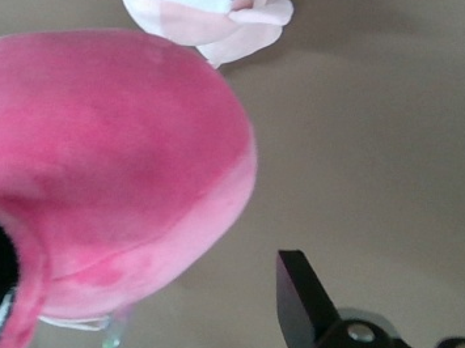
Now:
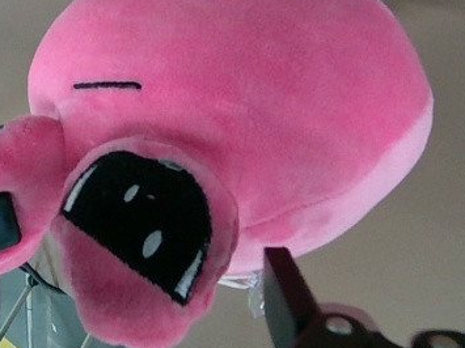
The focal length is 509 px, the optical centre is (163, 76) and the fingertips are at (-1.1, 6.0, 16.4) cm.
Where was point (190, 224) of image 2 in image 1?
out of view
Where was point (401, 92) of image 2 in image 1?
[212, 145]
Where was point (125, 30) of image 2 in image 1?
out of view
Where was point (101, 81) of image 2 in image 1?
out of view
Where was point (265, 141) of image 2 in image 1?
[78, 197]
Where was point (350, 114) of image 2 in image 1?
[159, 168]
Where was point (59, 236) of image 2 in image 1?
out of view
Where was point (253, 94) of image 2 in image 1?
[69, 156]
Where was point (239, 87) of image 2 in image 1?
[57, 149]
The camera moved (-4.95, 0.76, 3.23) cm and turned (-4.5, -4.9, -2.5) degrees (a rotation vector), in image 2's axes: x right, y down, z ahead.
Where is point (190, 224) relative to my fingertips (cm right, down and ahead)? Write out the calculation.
In image 1: out of view, so can't triangulate
Depth by eye ≈ 14.1 cm
Right of the camera = (x - centre x) * depth / focal length = (190 - 163) * 14.1 / 509 = 0.7 cm
Down from the camera = (y - centre y) * depth / focal length = (224 - 76) * 14.1 / 509 = 4.1 cm
Offset = (right, down, depth) - fingertips = (0.7, 4.1, 14.1) - (-1.1, 6.0, 16.4) = (1.8, -1.9, -2.3) cm
Between the fingers? no
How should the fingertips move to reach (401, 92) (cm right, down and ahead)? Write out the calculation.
In image 1: (212, 145)
Lens distortion: small
Without the rotation = (212, 145) rotated by (4.5, 4.9, 2.5) degrees = (254, 108)
Shift in x = 254 - 401 = -147 px
Pixels from centre = 254 - 163 = 91 px
Depth = (focal length * move right - pixels from centre * move ahead) / shift = (509 * (-4.95) - 91 * 3.23) / (-147) = (-2519.55 - 293.93) / (-147) = -2813.48 / (-147) = 19.1 cm
Right of the camera = (x - centre x) * depth / focal length = (401 - 163) * 19.1 / 509 = 8.9 cm
Down from the camera = (y - centre y) * depth / focal length = (92 - 76) * 19.1 / 509 = 0.6 cm
Offset = (right, down, depth) - fingertips = (8.9, 0.6, 19.1) - (-1.1, 6.0, 16.4) = (10.0, -5.4, 2.7) cm
Between the fingers? no
